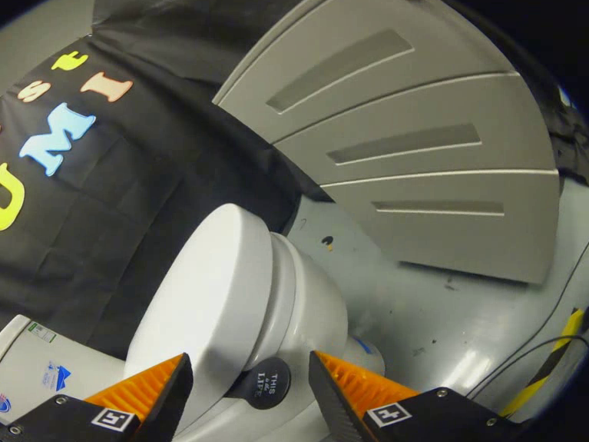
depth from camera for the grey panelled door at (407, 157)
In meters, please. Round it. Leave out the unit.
0.26
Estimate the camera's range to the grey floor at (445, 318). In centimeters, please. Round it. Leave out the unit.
44
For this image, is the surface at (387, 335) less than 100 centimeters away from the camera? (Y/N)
Y
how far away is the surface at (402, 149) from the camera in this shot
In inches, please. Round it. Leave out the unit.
10
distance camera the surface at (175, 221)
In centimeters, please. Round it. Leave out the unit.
97
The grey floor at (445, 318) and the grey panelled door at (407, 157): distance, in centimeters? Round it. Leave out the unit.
41
